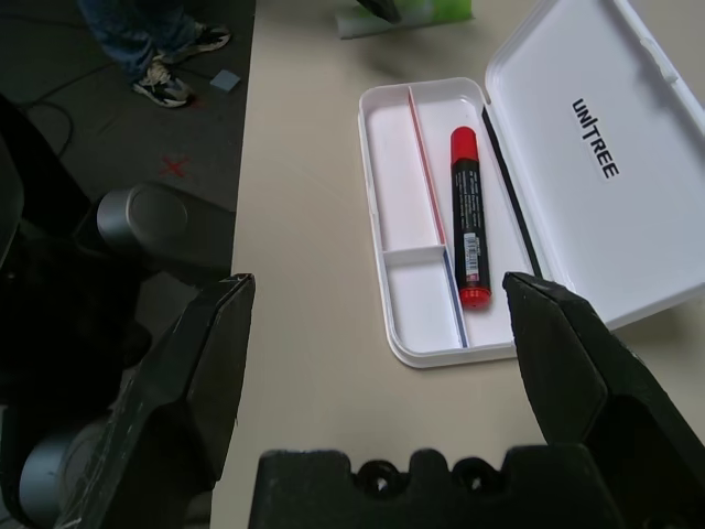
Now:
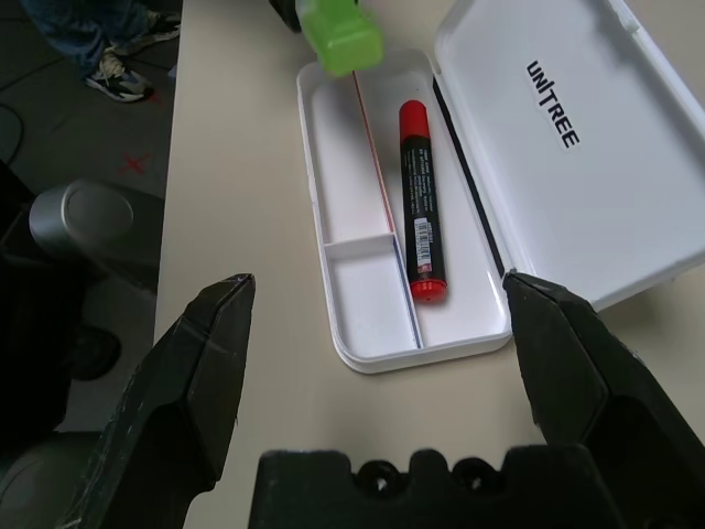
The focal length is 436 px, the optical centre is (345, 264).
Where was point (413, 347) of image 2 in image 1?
[459, 347]
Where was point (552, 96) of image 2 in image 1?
[595, 131]
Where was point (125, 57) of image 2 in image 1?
[170, 66]
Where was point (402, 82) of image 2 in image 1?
[454, 109]
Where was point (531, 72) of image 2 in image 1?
[576, 108]
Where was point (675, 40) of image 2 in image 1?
out of view
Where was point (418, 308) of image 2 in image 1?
[465, 312]
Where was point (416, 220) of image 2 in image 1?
[466, 235]
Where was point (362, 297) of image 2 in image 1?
[414, 300]
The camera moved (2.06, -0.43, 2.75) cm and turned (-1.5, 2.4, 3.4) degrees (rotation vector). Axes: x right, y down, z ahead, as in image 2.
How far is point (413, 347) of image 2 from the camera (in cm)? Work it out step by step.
Match in image 1: (459, 347)
Lens distortion: small
Corrected for the turn = (459, 347) rotated by (1.5, -2.4, -3.4) degrees = (444, 328)
Parallax in x = 444 − 413 = 31 px
Pixels from centre = 444 − 345 = 99 px
Depth = (focal length × move right − pixels from centre × move ahead) / parallax = (436 × 2.06 − 99 × 2.75) / 31 = (898.16 − 272.25) / 31 = 625.91 / 31 = 20.2 cm
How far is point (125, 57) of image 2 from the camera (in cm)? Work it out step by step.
Match in image 1: (170, 66)
Lens distortion: small
Corrected for the turn = (170, 66) rotated by (1.5, -2.4, -3.4) degrees = (134, 60)
Parallax in x = 134 − 125 = 9 px, too small to triangulate
Depth by eye ≈ 141.4 cm
